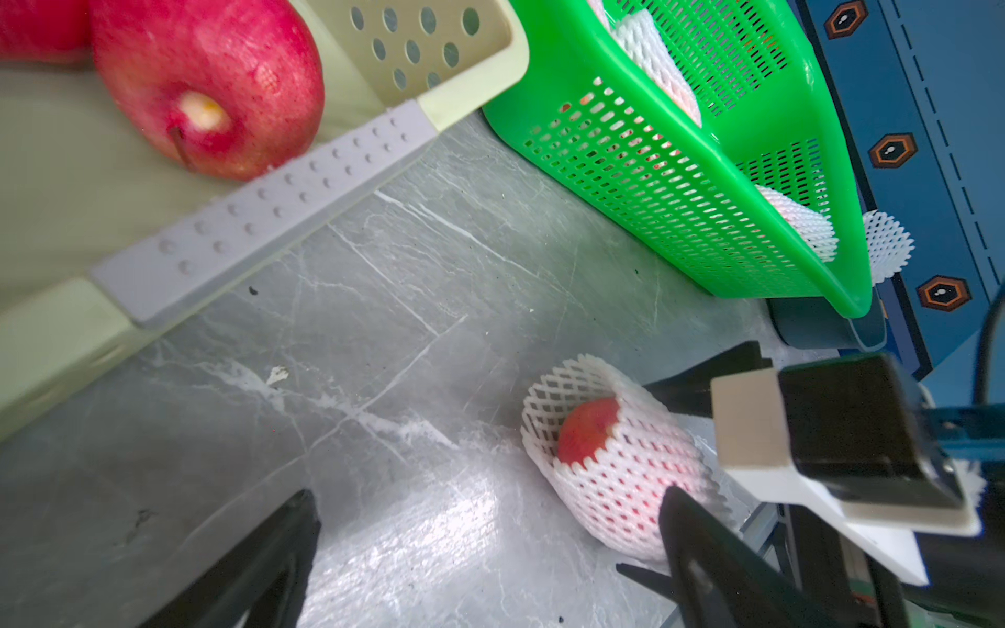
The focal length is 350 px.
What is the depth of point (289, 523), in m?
0.08
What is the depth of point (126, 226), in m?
0.12
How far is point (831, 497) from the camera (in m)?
0.10
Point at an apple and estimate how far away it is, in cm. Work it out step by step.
Pixel: (587, 429)
Edge pixels: (565, 419), (607, 439)
Apparent size = √((607 - 565)² + (439 - 419)²) = 47 px
True size ≈ 2.1 cm
Depth = focal length · true size / apparent size = 350 · 2.1 / 47 = 15.6 cm
